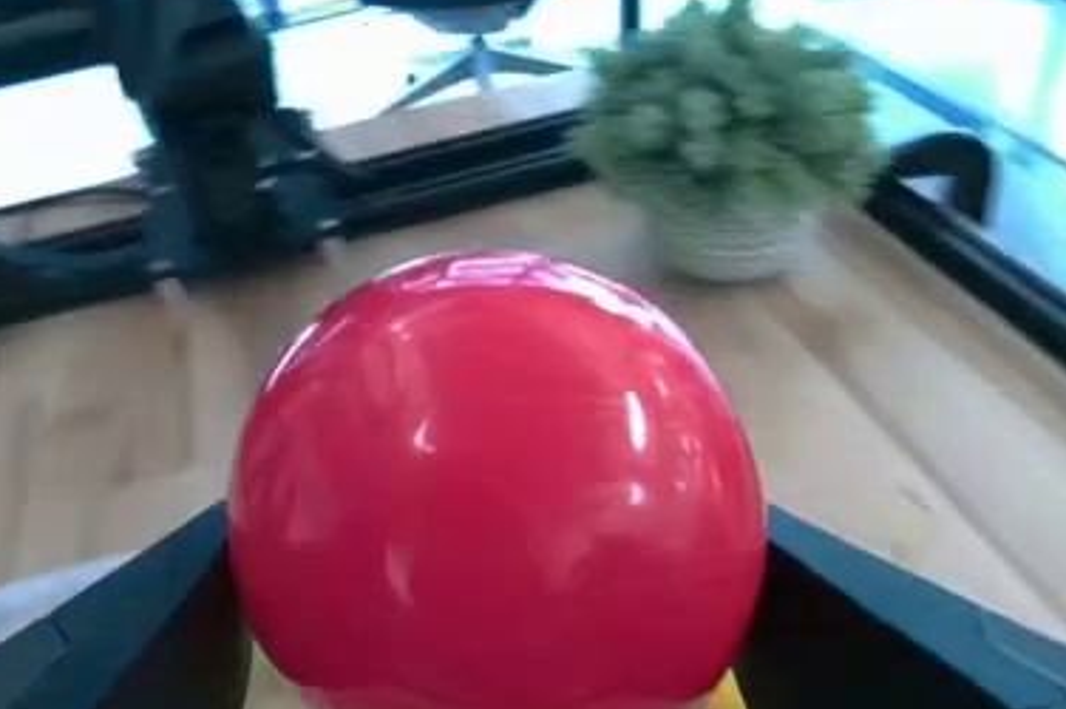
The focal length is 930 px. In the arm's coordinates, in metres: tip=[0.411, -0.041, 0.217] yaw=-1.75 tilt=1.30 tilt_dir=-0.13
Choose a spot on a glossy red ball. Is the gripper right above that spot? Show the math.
Glossy red ball: pixel (494, 497)
Going straight down, the gripper lands at: (494, 542)
Offset right in the picture: about 0.001 m
Offset up in the picture: about -0.022 m (as if seen from straight overhead; perspective puts the point's pixel above the landing spot)
Picture right, in the arm's axes = (cos(yaw), sin(yaw)) = (cos(-1.75), sin(-1.75)) = (-0.178, -0.984)
Picture up, in the arm's axes = (-sin(yaw), cos(yaw)) = (0.984, -0.178)
Move = offset right * picture right + offset up * picture up = 0.001 * (-0.178, -0.984) + (-0.022) * (0.984, -0.178) = (-0.022, 0.003) m
New position = tip + move = (0.411, -0.041) + (-0.022, 0.003) = (0.389, -0.038) m
Distance to move = sqrt((-0.022)^2 + 0.003^2) = 0.022 m
Lined up (within 0.02 m)? 0.022 >= 0.02, so no
